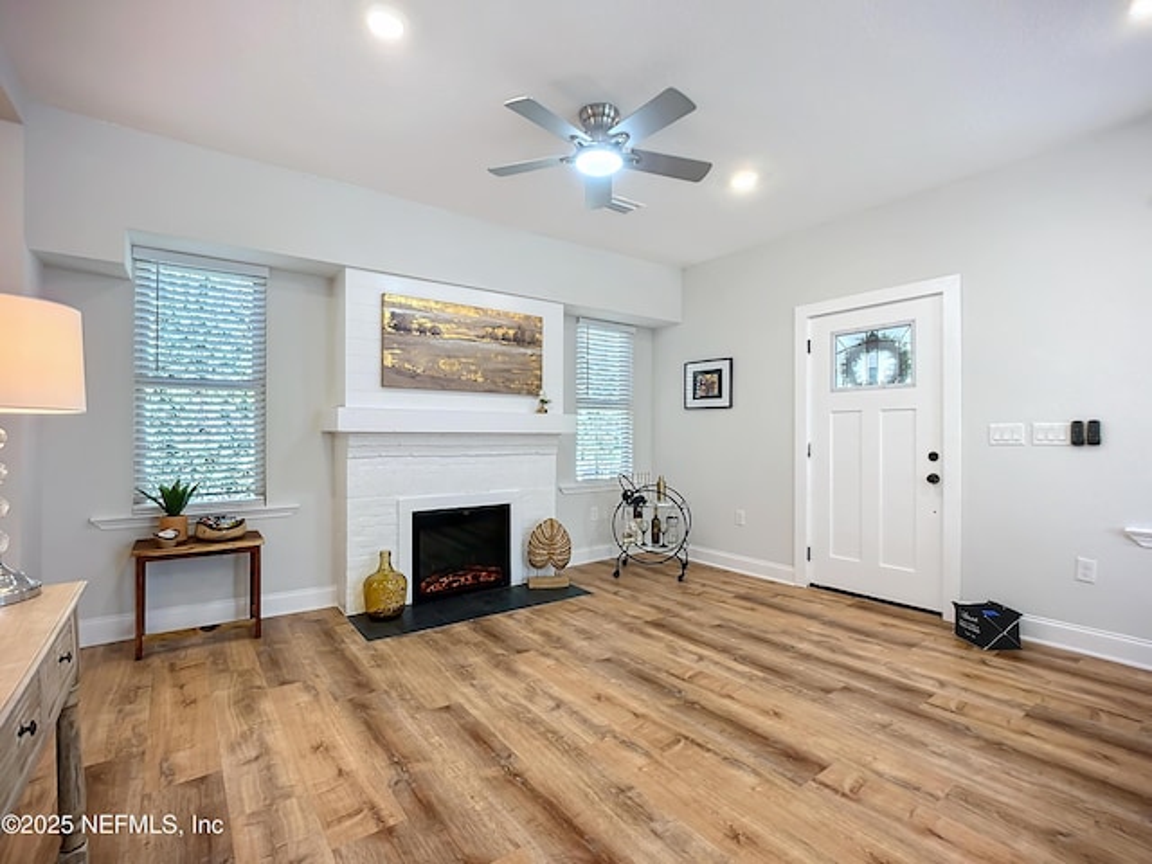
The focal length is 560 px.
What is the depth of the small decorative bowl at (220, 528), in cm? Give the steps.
Endpoints: (194, 529), (247, 527)
Actual span ≈ 30.3 cm
Span in pixels = sqrt((247 - 194)^2 + (529 - 527)^2) = 53 px
Distance from the camera = focal length * actual span / span in pixels = 560 * 30.3 / 53 = 320.2 cm
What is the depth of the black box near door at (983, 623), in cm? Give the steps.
Endpoints: (953, 625), (1020, 625)
Actual span ≈ 37.4 cm
Span in pixels = 1020 - 953 = 67 px
Distance from the camera = focal length * actual span / span in pixels = 560 * 37.4 / 67 = 312.6 cm
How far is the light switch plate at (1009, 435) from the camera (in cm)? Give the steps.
Endpoints: (988, 434), (1025, 434)
Actual span ≈ 22.4 cm
Span in pixels = 1025 - 988 = 37 px
Distance from the camera = focal length * actual span / span in pixels = 560 * 22.4 / 37 = 339.0 cm
